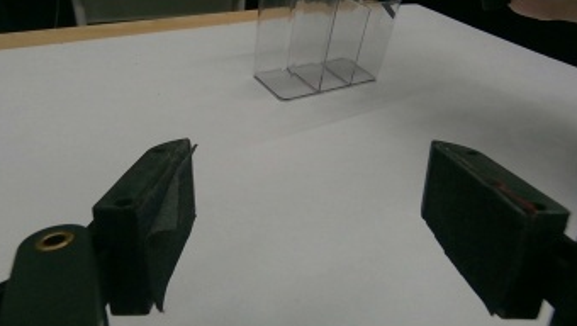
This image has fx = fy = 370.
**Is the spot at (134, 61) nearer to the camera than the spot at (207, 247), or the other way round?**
The spot at (207, 247)

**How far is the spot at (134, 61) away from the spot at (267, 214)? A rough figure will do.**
239 millimeters

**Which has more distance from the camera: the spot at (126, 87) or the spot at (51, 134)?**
The spot at (126, 87)

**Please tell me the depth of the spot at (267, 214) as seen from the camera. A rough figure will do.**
236 millimeters

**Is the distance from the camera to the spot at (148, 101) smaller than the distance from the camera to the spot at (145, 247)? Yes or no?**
No

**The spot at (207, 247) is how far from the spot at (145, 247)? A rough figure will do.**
147 millimeters

